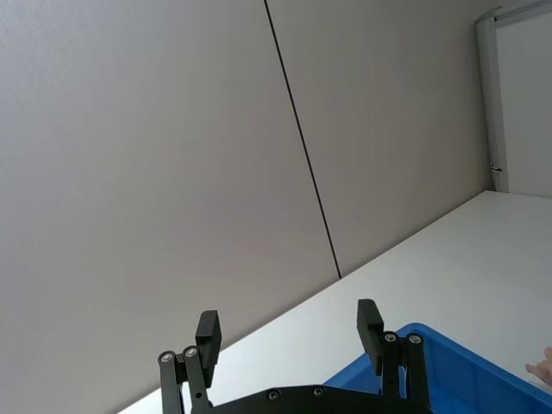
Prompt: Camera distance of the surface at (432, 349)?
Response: 342 millimeters

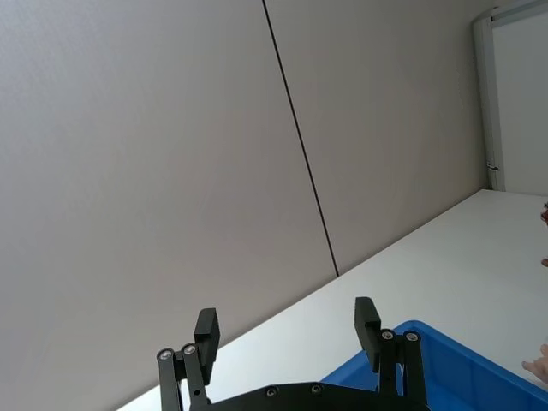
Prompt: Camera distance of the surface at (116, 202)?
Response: 423 millimeters

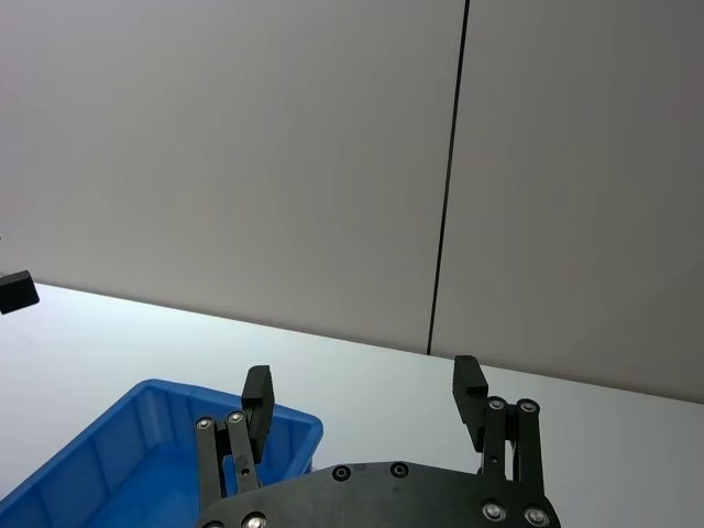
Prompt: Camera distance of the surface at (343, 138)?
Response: 500 millimeters

